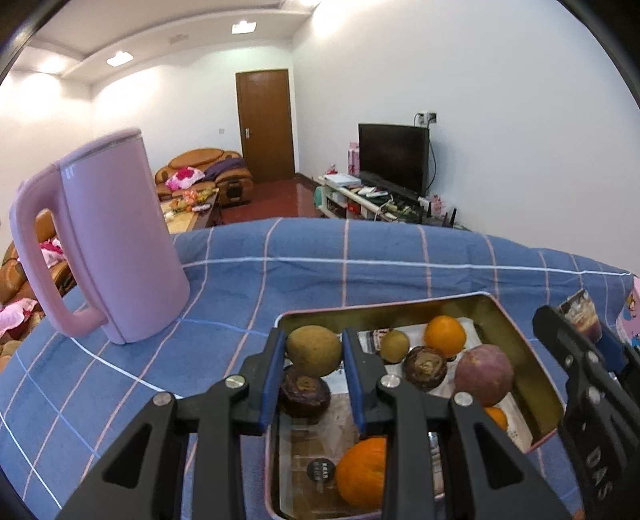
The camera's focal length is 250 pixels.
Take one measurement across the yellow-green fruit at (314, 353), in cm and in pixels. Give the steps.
Real span ≈ 2.5 cm
Edges: (314, 325), (314, 377)
Span in pixels = 377 − 325 = 52 px
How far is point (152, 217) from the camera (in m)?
0.212
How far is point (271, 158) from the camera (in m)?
3.796
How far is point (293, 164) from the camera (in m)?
4.005
